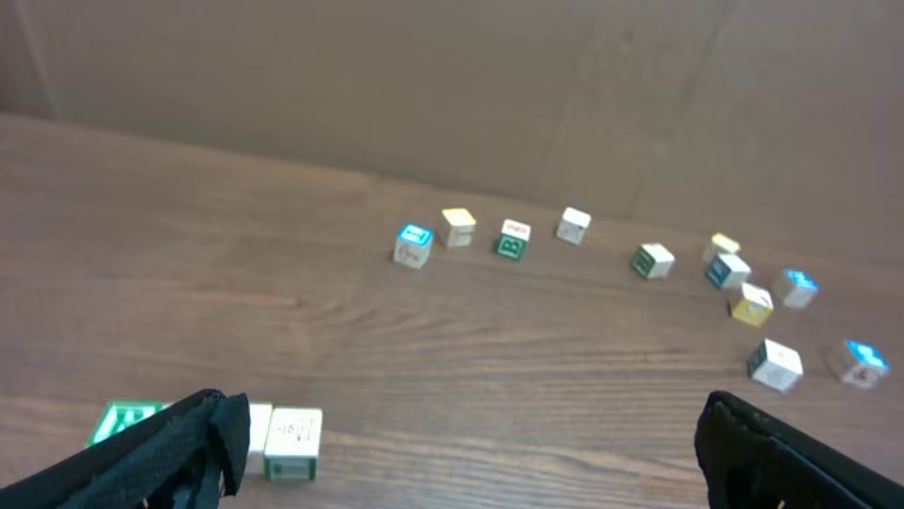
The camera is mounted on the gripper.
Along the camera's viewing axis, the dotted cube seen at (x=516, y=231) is 51 centimetres out.
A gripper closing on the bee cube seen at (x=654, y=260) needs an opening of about 4 centimetres.
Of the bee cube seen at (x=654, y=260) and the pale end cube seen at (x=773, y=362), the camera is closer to the pale end cube.
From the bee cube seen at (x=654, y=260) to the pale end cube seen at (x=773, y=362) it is 15 centimetres.
